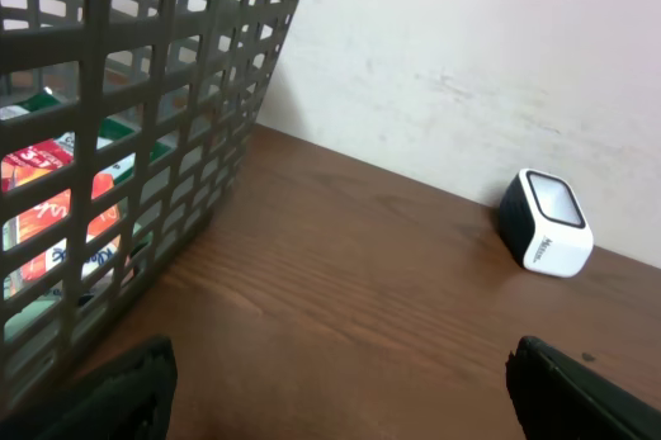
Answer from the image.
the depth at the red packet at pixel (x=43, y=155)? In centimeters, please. 29.0 cm
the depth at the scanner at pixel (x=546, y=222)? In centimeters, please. 48.9 cm
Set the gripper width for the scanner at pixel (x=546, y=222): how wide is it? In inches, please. 4.8 in
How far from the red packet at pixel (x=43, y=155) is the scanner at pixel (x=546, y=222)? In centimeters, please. 50.0 cm
